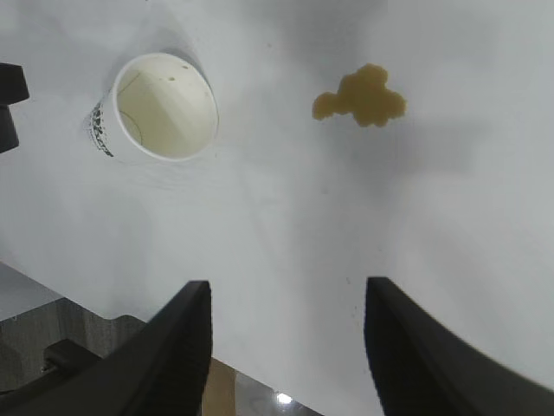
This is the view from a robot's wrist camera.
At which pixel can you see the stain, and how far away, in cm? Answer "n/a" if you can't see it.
x=361, y=95, 29.6 centimeters
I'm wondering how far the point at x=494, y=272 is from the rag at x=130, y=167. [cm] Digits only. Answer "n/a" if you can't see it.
n/a
